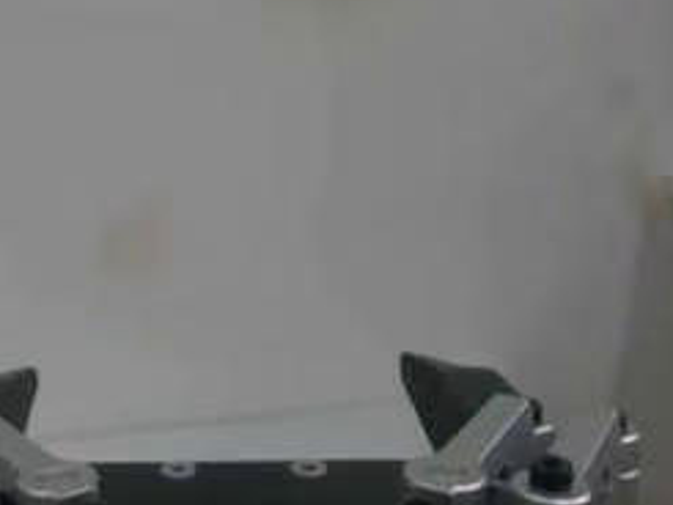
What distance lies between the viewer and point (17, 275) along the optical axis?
617 mm

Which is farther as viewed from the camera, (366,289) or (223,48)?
(366,289)

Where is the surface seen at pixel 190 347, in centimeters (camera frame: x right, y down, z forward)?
(-10.7, 6.8, 65.9)

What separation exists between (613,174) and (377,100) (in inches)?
7.39

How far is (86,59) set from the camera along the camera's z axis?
59.4 centimetres

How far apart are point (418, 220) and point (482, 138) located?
74 millimetres

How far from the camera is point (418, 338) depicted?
69.9cm

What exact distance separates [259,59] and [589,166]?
0.843 ft

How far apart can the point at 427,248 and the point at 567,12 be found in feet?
0.641

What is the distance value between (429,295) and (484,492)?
0.534m

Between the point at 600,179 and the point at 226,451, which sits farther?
the point at 600,179

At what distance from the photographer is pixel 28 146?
0.598 meters

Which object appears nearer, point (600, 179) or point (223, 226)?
point (223, 226)

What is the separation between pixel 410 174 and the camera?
66.8 centimetres

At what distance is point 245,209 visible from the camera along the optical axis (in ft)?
2.116

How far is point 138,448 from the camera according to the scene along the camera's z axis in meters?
0.630

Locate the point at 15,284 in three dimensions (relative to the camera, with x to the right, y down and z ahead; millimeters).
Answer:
(-227, 23, 618)

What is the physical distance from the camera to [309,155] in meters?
0.646

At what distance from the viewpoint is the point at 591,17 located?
673 millimetres

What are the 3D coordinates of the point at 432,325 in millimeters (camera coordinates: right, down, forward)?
(67, 52, 699)

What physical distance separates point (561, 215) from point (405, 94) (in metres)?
0.151
